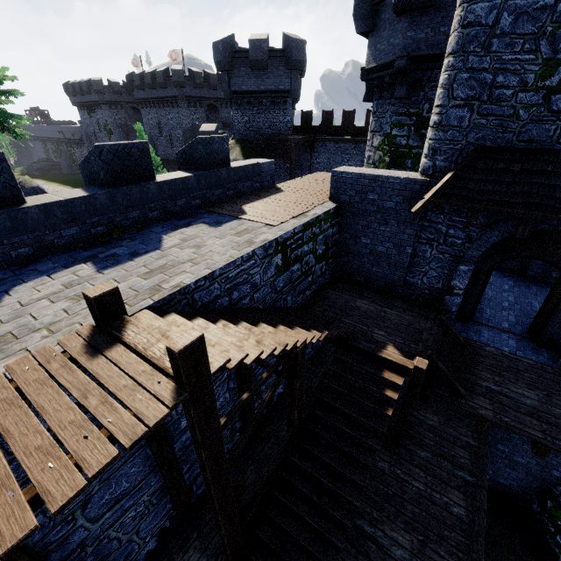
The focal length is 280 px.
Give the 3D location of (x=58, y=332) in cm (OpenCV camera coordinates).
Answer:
(-305, 72, 386)

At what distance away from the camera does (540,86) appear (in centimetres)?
604

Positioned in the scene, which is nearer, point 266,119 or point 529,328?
point 529,328

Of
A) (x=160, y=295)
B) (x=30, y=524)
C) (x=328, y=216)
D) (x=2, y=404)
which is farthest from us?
(x=328, y=216)

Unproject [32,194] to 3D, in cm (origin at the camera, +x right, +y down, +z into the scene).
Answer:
(-1756, -612, 1989)

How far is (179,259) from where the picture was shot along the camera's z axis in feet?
19.1

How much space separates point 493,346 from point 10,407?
11084 mm

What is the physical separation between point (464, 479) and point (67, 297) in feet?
34.0

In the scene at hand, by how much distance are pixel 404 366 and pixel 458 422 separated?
13.6 feet

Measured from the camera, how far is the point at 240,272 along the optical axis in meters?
6.06

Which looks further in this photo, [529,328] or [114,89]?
[114,89]

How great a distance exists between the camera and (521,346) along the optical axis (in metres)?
8.74

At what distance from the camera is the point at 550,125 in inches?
243

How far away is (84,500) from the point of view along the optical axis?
14.6 feet

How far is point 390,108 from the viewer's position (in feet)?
40.6

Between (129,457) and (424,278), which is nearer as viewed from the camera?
(129,457)

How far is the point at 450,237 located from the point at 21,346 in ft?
32.0

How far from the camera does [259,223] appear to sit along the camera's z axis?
25.5 feet

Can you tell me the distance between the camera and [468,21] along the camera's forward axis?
6289 millimetres

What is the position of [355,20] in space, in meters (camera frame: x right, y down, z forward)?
(3.30, -11.46, 12.37)

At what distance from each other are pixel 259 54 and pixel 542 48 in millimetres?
20325

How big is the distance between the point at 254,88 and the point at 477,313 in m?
22.4

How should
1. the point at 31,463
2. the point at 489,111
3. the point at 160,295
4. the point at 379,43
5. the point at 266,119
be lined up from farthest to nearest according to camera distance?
the point at 266,119 > the point at 379,43 > the point at 489,111 > the point at 160,295 > the point at 31,463
